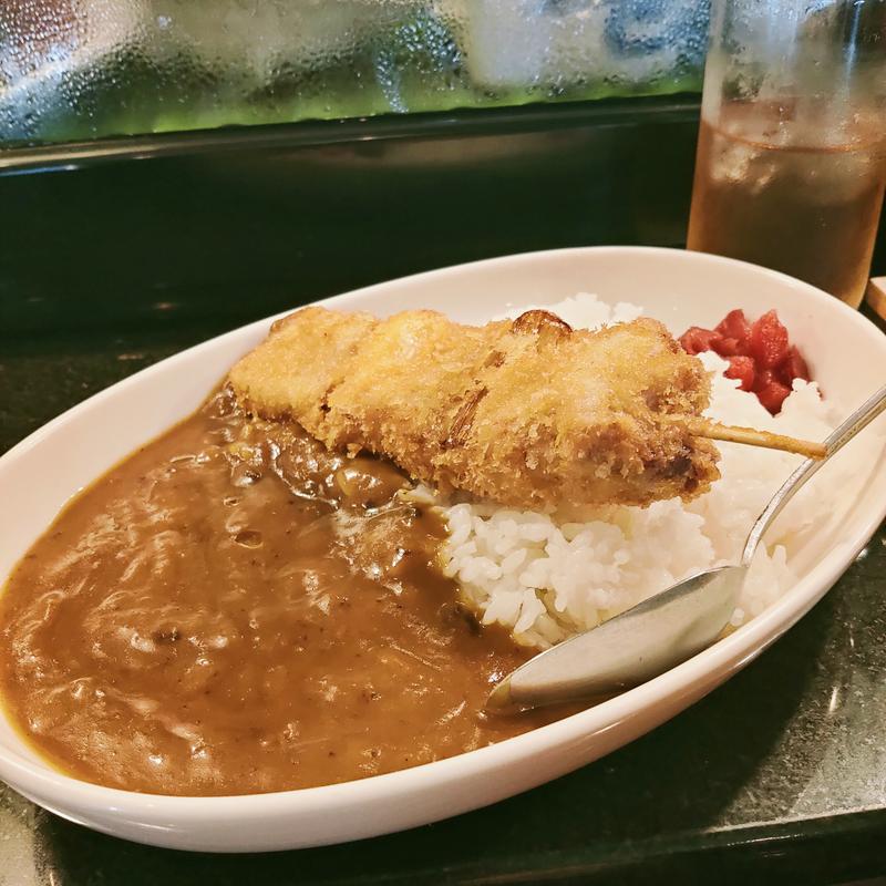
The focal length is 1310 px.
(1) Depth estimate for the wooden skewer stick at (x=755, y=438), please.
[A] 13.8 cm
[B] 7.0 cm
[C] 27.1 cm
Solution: [C]
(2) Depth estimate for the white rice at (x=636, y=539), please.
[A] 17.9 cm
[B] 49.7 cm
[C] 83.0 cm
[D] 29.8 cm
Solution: [D]
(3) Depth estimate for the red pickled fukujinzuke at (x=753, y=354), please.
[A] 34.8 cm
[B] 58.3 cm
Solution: [A]
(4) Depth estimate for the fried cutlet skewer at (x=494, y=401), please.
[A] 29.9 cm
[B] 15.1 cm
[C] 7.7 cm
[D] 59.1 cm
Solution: [A]
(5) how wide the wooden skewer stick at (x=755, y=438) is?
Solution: 0.3 cm
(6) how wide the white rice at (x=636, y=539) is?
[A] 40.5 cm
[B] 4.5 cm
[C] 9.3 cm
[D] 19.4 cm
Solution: [C]
